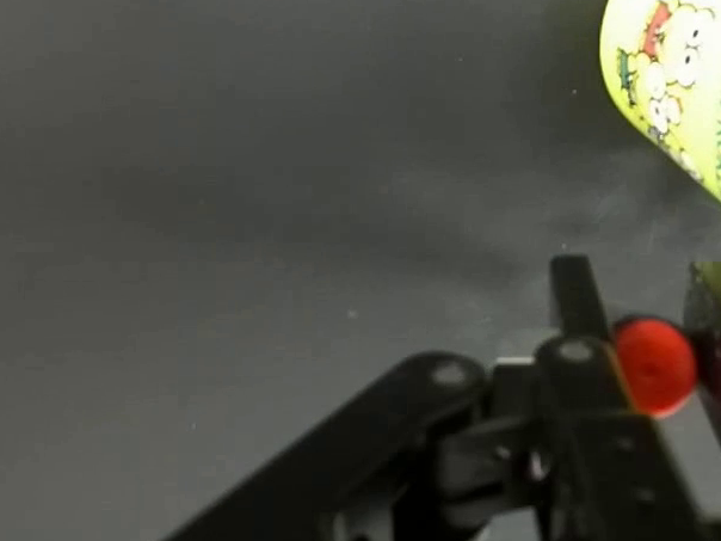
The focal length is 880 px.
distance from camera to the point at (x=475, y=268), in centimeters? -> about 32.5 cm
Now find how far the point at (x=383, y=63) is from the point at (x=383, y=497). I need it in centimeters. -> about 19.4 cm
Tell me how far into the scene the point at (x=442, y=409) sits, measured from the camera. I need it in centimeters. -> about 11.4 cm
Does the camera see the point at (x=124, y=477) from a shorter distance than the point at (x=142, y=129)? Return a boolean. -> false
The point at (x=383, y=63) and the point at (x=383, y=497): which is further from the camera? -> the point at (x=383, y=63)
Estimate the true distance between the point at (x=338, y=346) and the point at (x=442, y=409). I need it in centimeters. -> about 21.7 cm
